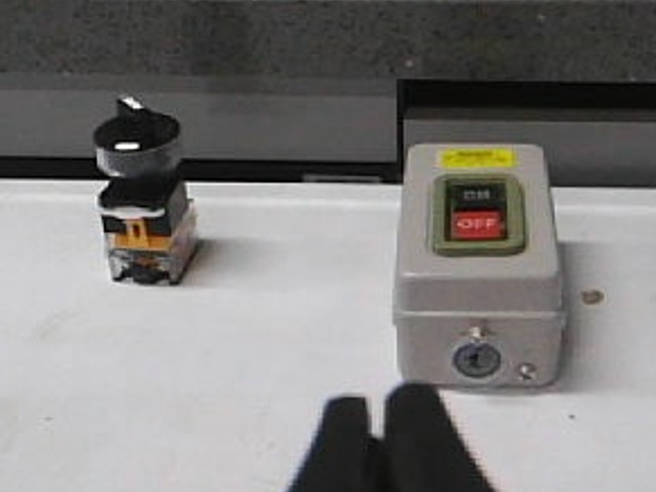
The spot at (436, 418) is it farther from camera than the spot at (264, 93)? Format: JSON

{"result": false}

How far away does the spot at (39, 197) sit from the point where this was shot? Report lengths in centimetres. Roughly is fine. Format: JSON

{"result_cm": 54}

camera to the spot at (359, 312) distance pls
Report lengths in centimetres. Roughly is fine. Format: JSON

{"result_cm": 45}

